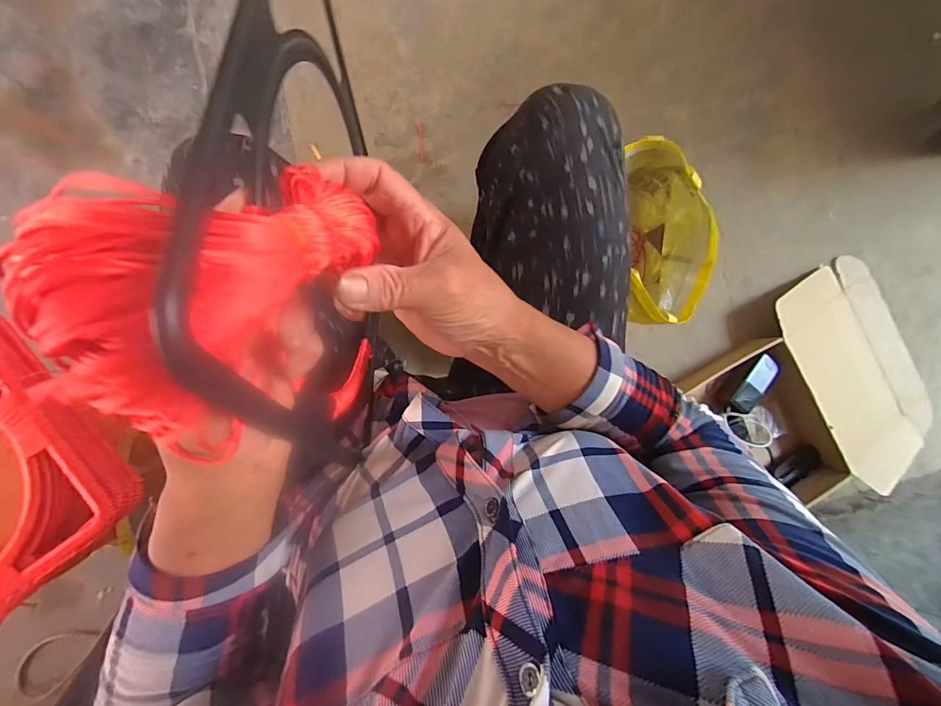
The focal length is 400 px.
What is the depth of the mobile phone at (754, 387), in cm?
81.2
